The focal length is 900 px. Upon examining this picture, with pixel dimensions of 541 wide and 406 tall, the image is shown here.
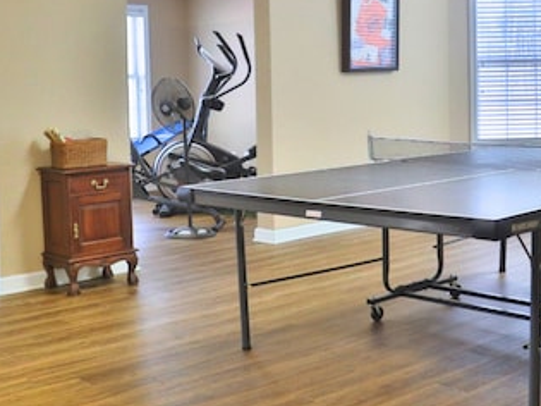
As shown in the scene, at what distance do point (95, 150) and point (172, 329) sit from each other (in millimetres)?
1418

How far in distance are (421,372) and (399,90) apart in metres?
4.27

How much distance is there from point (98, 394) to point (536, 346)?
1657 mm

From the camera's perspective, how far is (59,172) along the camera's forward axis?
523 centimetres

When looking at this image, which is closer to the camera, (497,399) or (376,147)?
(497,399)

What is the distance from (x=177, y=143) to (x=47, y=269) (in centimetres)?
360

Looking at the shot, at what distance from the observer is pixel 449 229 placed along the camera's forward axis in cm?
291

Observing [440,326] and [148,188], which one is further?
[148,188]

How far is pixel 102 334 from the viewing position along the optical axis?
442cm

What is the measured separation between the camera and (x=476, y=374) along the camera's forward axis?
3754 mm

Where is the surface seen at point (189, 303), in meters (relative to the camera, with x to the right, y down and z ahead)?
(-0.45, 0.55, 5.00)

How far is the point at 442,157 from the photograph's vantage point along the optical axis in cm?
496

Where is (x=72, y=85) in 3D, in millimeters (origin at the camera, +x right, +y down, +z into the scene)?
(-1224, -728, 5512)

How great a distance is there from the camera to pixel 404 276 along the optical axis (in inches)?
217

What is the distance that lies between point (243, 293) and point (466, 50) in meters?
4.85

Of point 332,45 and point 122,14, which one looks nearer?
point 122,14

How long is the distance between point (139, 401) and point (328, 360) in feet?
2.89

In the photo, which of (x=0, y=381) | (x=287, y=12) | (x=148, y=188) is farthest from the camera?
(x=148, y=188)

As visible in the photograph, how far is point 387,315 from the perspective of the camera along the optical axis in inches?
183

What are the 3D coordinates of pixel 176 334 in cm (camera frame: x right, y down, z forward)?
(-46, 63, 439)

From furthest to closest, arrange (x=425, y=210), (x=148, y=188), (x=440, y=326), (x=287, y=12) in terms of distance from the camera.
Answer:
1. (x=148, y=188)
2. (x=287, y=12)
3. (x=440, y=326)
4. (x=425, y=210)

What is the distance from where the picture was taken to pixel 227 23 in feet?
32.7

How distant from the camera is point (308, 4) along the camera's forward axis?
6.88 m
